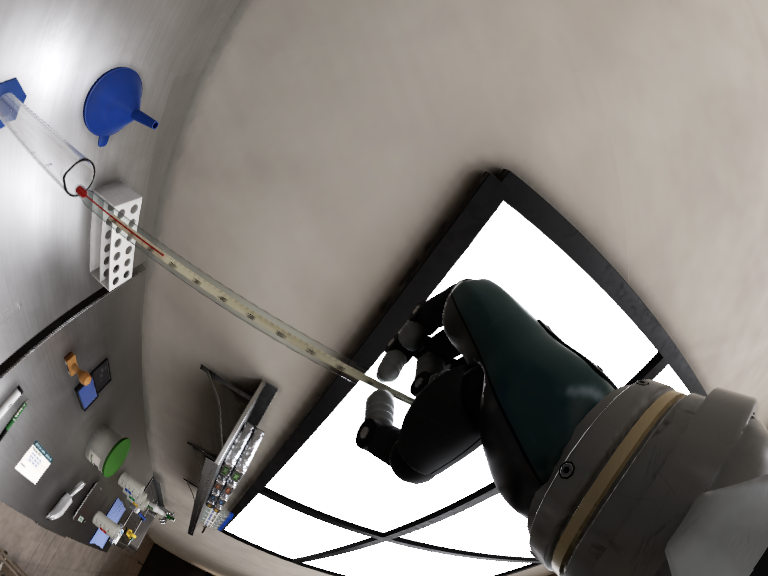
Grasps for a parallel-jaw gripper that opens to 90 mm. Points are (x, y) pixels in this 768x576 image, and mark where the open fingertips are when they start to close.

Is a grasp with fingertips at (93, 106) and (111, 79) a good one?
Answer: No

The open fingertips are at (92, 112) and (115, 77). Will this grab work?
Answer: No

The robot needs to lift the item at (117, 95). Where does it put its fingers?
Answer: [[130, 129], [148, 101]]

